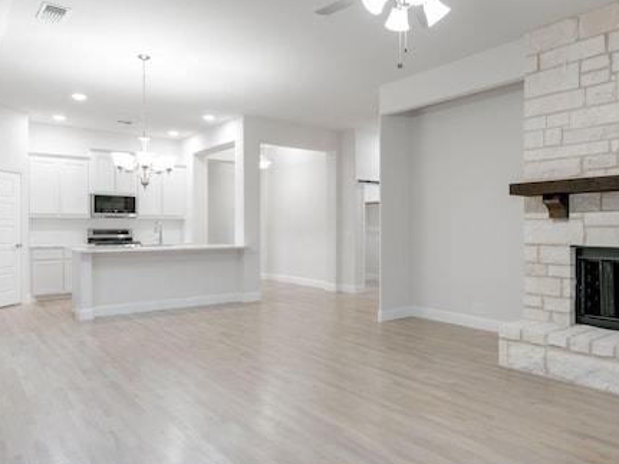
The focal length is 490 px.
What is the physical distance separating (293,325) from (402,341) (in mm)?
1494

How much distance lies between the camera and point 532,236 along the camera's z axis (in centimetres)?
426

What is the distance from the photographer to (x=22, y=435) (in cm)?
297

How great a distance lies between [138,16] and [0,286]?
535 centimetres

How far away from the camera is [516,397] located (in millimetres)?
3285

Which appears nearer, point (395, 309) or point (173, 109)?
point (395, 309)

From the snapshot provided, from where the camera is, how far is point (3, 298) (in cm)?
772

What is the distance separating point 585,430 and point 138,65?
5.34 m

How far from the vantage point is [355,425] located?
2916 millimetres

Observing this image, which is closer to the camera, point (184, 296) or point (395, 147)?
point (395, 147)

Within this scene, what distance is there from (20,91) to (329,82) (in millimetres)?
4054

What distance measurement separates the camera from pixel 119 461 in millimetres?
2592

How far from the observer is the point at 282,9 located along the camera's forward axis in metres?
3.96

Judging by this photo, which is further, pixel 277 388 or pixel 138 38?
pixel 138 38

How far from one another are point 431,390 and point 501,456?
1053 millimetres

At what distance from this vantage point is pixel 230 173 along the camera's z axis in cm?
1162

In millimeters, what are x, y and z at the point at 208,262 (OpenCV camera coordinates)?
(-1525, 466, 7698)

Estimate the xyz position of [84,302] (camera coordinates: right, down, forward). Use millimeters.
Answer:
(-2873, 906, 6587)

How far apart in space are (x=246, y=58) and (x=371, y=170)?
4372 mm

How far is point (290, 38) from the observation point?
4.57 metres

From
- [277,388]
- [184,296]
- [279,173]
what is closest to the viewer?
[277,388]

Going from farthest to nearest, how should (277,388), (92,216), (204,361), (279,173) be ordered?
(279,173) → (92,216) → (204,361) → (277,388)

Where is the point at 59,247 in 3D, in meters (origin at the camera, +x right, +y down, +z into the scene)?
(-4.19, 0.27, 8.70)
